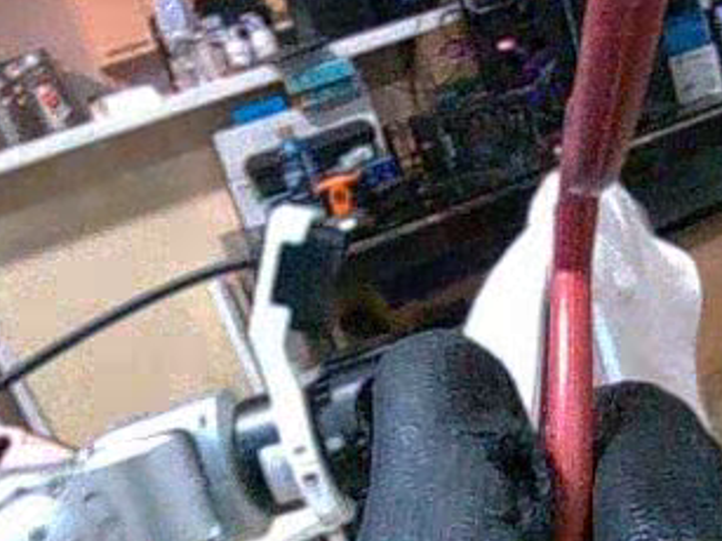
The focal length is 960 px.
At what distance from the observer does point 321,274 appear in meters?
0.399

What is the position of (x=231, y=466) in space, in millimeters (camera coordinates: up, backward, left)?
(-82, -399, 53)

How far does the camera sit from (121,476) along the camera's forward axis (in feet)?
1.264

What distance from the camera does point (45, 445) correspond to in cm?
100.4

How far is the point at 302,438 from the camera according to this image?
1.238ft

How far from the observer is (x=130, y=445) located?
397 millimetres

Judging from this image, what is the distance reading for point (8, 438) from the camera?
100.7 centimetres

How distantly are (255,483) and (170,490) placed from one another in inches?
1.35

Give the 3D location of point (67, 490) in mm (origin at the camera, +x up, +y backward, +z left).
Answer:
(-86, -378, 113)

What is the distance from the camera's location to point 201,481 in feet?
1.305

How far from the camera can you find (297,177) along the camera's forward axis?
1746mm

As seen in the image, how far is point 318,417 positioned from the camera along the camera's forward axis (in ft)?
1.250

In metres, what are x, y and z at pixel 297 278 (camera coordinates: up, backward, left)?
(-0.004, -0.395, 0.025)
